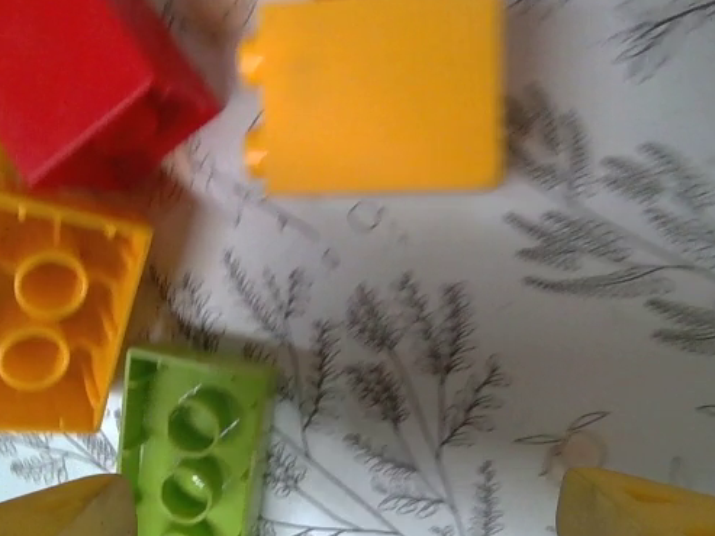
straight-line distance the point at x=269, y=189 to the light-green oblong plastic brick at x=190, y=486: 7 cm
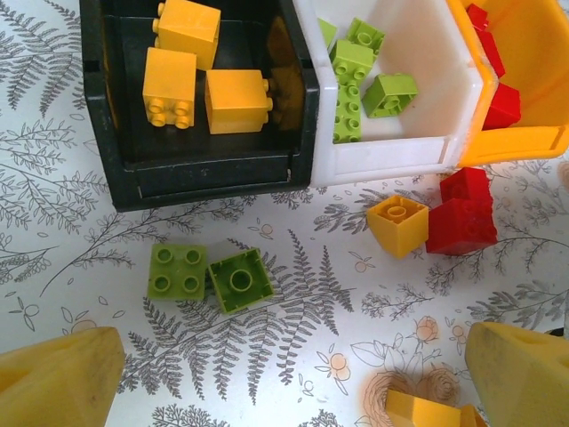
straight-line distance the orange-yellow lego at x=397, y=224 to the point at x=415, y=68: 13 cm
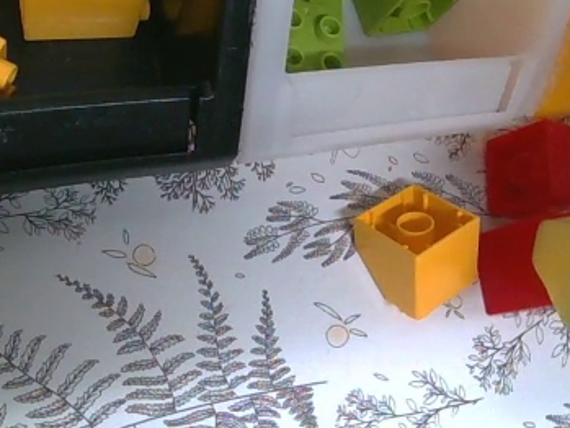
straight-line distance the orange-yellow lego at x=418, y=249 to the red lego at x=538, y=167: 7 cm
